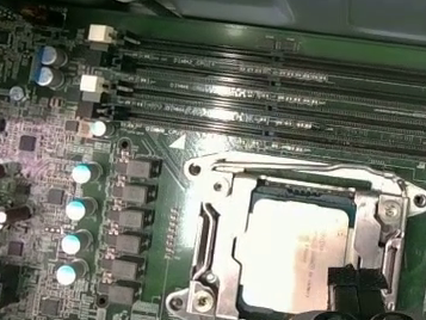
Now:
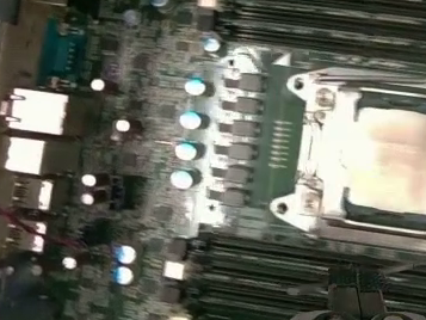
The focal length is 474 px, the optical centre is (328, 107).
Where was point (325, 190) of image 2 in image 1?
[220, 286]
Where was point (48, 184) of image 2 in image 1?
out of view
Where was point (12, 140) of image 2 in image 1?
out of view
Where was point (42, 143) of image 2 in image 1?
out of view
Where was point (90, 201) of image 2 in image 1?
out of view
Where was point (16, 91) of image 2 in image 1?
out of view
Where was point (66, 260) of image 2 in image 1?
out of view
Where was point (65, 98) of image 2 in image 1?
out of view
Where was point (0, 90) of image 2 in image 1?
out of view
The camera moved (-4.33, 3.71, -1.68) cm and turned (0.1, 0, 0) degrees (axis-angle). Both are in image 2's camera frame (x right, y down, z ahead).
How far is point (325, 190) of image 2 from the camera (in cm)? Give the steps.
Match in image 1: (220, 286)
Lens distortion: small
Without the rotation = (220, 286) rotated by (-0.1, 0, 0) degrees = (220, 287)
Shift in x = 220 - 325 = -105 px
Pixels from centre = 220 - 328 = -108 px
Depth = (focal length * move right - pixels from centre * move ahead) / shift = (474 * (-4.33) - (-108) * (-1.68)) / (-105) = (-2052.42 - 181.44) / (-105) = -2233.86 / (-105) = 21.3 cm
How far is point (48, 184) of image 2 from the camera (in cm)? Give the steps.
Match in image 1: out of view, so can't triangulate
Depth ≈ 20.5 cm
